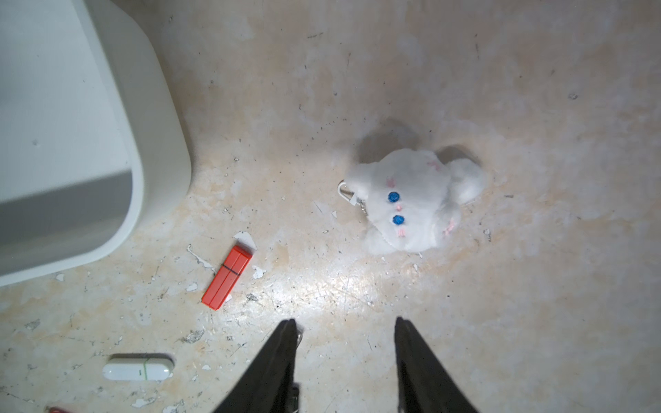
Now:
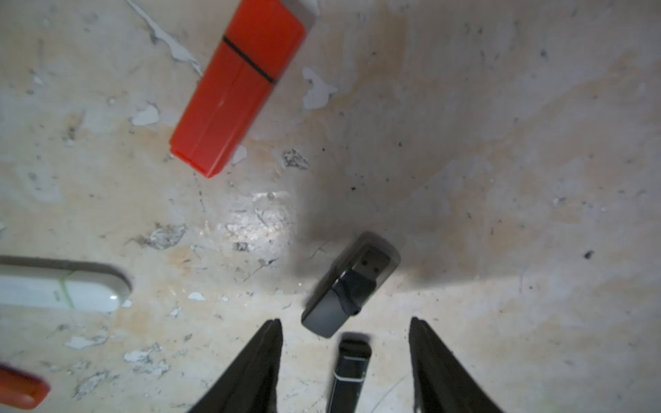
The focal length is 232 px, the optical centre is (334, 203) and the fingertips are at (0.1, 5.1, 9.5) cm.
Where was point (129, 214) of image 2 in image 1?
[179, 327]
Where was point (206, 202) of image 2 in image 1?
[214, 318]
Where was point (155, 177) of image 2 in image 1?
[192, 310]
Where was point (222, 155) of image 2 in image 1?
[221, 301]
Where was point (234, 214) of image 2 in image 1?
[226, 323]
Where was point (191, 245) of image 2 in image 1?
[205, 339]
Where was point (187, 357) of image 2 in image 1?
[198, 407]
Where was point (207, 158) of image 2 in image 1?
[215, 303]
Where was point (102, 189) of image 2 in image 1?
[169, 317]
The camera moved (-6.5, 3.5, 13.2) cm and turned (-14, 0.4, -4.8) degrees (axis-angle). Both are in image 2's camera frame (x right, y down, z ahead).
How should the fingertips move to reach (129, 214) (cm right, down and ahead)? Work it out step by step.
In image 1: (179, 327)
Lens distortion: small
Without the rotation = (179, 327) rotated by (14, -0.4, 4.8) degrees = (183, 250)
Shift in x = 183 - 129 = 54 px
Pixels from centre = 183 - 334 = -151 px
Depth = (focal length * move right - pixels from centre * move ahead) / shift = (232 * (-6.5) - (-151) * 13.2) / 54 = (-1508 - (-1993.2)) / 54 = 485.2 / 54 = 9.0 cm
Right of the camera = (x - centre x) * depth / focal length = (129 - 334) * 9.0 / 232 = -8.0 cm
Down from the camera = (y - centre y) * depth / focal length = (214 - 203) * 9.0 / 232 = 0.4 cm
Offset = (right, down, depth) - fingertips = (-8.0, 0.4, 9.0) - (0.1, 5.1, 9.5) = (-8.1, -4.7, -0.5) cm
Between the fingers? no
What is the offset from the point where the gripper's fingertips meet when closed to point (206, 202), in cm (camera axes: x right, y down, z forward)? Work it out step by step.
In image 1: (214, 318)
Lens distortion: small, but non-square pixels can throw off triangulation
Depth ≈ 9.2 cm
Right of the camera = (x - centre x) * depth / focal length = (206 - 334) * 9.2 / 232 = -5.1 cm
Down from the camera = (y - centre y) * depth / focal length = (202 - 203) * 9.2 / 232 = 0.0 cm
Offset = (right, down, depth) - fingertips = (-5.1, 0.0, 9.2) - (0.1, 5.1, 9.5) = (-5.2, -5.1, -0.3) cm
Between the fingers? no
